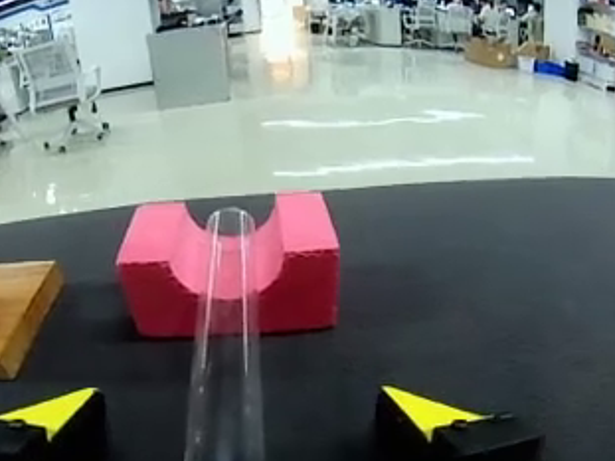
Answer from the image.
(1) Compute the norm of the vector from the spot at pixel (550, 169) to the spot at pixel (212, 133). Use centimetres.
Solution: 238.6 cm.
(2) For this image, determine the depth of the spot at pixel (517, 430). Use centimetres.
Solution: 7.1 cm.
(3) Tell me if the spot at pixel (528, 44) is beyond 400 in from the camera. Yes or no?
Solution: No.
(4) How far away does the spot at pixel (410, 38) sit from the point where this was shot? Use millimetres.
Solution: 5971 mm.
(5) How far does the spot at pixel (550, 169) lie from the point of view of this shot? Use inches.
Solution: 96.2 in.
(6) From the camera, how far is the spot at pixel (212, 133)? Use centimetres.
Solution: 292.8 cm.
